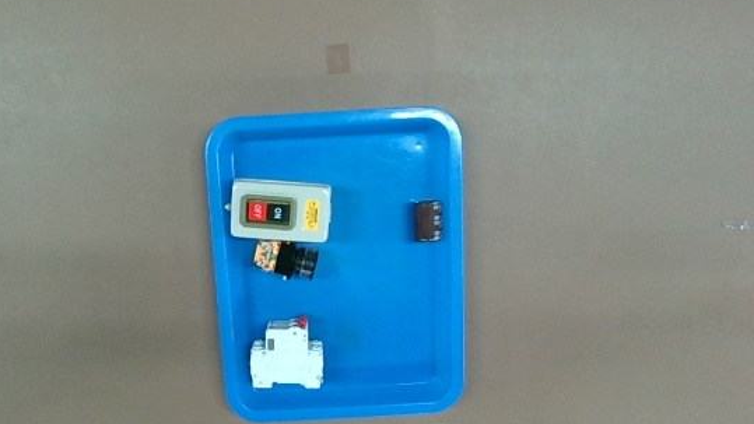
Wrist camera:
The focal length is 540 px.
<question>Tell me the width of the blue tray at pixel (382, 302) in the real world. Answer in inches.</question>
<answer>10.3</answer>
<question>What's the camera depth reading for the blue tray at pixel (382, 302)? Answer in inches.</question>
<answer>24.1</answer>
